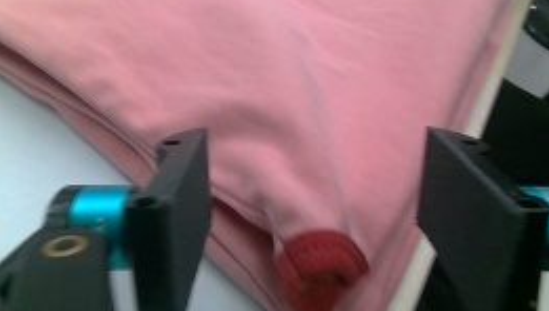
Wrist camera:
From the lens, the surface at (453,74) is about 20.1 cm away.
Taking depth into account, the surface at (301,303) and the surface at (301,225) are 1.7 cm apart.
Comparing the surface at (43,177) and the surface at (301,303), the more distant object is the surface at (43,177).
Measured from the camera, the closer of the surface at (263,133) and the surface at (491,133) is the surface at (263,133).
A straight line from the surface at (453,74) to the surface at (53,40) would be 15.9 cm long.
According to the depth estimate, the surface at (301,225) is 10.6 cm from the camera.
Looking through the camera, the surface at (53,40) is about 14.4 cm away.
